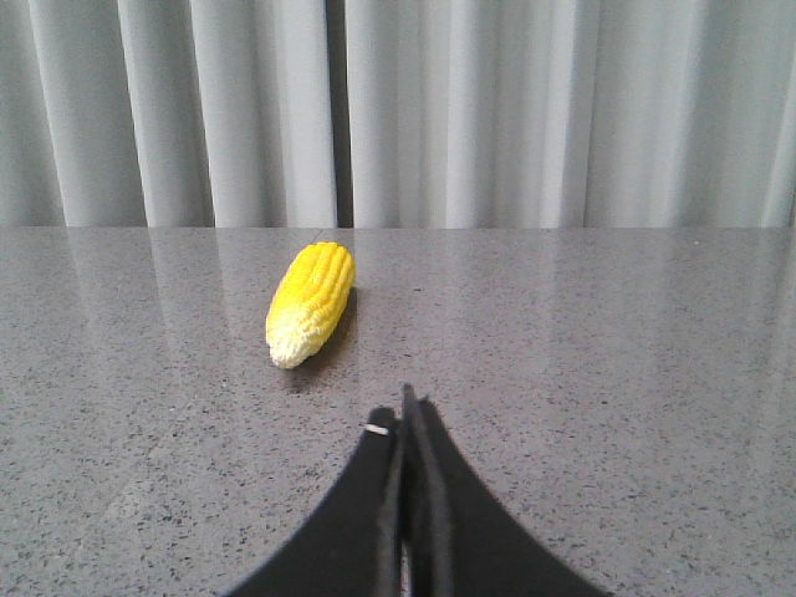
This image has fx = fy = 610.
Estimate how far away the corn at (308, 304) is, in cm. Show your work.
Actual span ≈ 4.6 cm
Endpoints: (278, 290), (339, 320)
Span in pixels = √((339 − 278)² + (320 − 290)²) = 68 px
Distance from the camera = focal length × actual span / span in pixels = 610 × 4.6 / 68 = 41.3 cm
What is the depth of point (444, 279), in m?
0.560
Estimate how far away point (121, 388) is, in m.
0.369
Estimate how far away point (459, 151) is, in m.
0.704
